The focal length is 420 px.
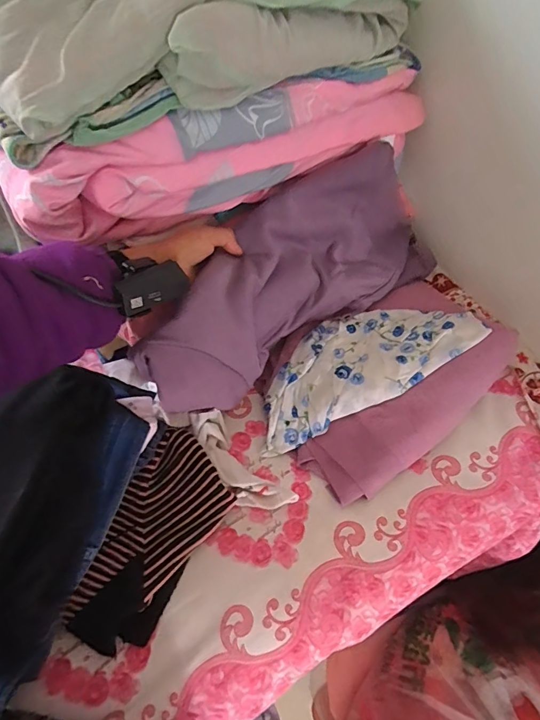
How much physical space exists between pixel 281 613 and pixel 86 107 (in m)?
0.523

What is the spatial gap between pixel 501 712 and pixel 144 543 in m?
0.476

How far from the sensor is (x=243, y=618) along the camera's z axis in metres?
0.433

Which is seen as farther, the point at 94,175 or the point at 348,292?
the point at 348,292

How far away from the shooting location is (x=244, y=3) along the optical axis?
388mm

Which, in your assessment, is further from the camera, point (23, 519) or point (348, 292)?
point (348, 292)

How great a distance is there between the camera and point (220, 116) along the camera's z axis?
43.0cm

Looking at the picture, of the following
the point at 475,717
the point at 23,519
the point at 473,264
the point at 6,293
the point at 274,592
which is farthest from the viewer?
the point at 473,264

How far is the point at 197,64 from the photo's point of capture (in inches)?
15.21

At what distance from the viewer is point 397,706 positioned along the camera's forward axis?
1.792ft

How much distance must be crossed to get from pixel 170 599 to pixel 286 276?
401mm

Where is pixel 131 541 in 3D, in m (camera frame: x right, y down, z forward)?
(-0.151, 0.197, 0.455)

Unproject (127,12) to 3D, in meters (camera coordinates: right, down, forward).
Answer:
(-0.125, -0.307, 0.368)

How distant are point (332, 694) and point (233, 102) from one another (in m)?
0.772

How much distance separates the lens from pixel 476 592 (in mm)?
594

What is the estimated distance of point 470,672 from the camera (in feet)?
1.775

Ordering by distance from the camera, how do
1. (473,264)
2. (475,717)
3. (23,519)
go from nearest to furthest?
(23,519) < (475,717) < (473,264)

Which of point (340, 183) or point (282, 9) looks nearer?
point (282, 9)

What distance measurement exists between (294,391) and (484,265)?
0.379m

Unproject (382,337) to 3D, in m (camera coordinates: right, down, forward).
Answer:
(0.158, -0.031, 0.584)

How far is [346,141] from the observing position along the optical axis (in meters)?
0.537

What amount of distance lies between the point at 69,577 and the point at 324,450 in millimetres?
303

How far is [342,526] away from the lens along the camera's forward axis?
0.475 m
